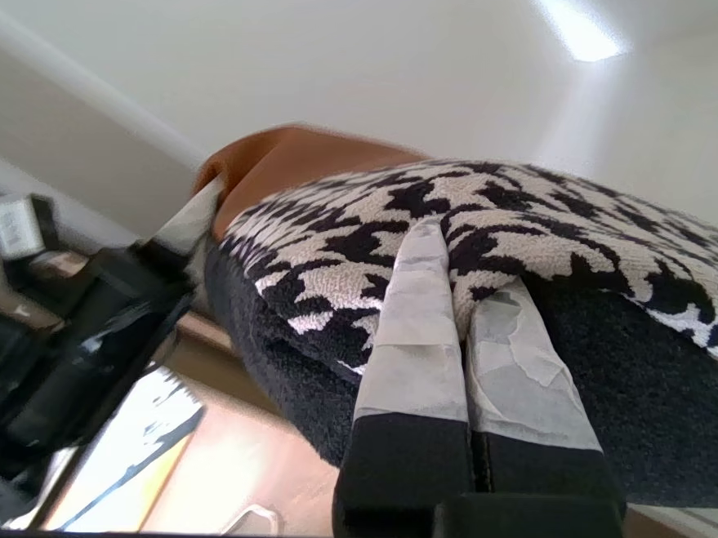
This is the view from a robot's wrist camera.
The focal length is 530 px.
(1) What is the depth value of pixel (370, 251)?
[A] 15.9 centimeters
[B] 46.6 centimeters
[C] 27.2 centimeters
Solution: [A]
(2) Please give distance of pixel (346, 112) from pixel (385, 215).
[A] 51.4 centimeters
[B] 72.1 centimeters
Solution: [A]
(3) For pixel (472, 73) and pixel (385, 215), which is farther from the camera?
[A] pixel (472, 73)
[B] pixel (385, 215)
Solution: [A]
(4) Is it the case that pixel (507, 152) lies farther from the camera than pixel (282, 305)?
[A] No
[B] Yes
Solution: [B]
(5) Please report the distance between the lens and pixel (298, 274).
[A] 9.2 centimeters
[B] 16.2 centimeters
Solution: [B]
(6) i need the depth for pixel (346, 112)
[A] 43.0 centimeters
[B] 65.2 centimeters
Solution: [B]
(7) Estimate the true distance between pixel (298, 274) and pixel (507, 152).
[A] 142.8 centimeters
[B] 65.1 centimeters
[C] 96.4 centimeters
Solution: [B]
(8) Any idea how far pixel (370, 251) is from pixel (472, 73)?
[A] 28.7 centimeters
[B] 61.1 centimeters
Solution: [B]
